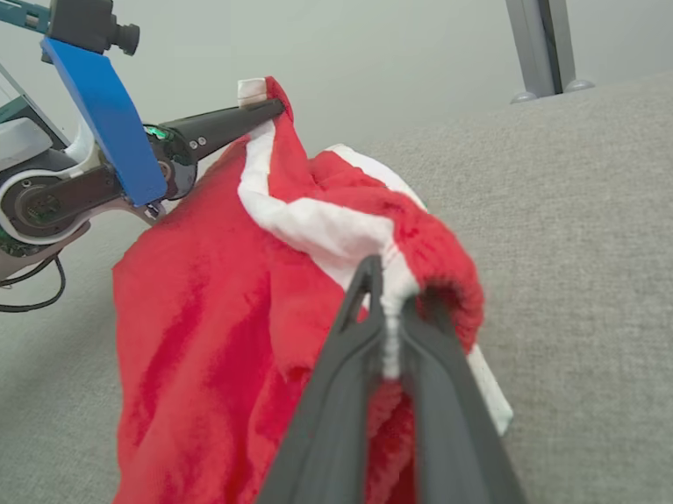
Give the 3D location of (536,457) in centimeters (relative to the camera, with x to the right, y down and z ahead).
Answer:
(5.5, 5.7, 11.1)

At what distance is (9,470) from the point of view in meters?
0.223

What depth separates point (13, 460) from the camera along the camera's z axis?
22.7 cm

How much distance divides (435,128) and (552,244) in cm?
16.5

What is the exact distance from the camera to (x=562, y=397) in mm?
119

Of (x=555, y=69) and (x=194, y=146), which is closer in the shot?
(x=194, y=146)

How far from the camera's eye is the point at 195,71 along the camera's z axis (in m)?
0.747

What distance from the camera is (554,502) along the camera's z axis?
10.2cm

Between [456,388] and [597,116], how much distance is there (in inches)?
8.95

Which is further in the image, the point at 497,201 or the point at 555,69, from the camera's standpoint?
the point at 555,69

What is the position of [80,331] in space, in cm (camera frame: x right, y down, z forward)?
(-15.9, 5.0, 29.1)

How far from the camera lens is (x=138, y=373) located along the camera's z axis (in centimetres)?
19.1

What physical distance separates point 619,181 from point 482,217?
62mm

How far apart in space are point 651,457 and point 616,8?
20.67 inches

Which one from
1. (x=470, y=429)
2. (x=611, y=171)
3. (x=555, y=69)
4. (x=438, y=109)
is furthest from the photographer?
(x=438, y=109)

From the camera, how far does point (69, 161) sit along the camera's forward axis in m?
0.245

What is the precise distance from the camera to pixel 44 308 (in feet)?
1.153

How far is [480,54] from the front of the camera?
535 millimetres

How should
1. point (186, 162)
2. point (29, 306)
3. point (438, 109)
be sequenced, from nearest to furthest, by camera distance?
1. point (186, 162)
2. point (29, 306)
3. point (438, 109)

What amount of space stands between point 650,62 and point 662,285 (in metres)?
0.485

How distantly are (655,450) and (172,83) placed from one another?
33.69 inches

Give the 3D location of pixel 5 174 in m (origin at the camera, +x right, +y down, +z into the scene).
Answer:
(-0.159, -0.038, 0.225)
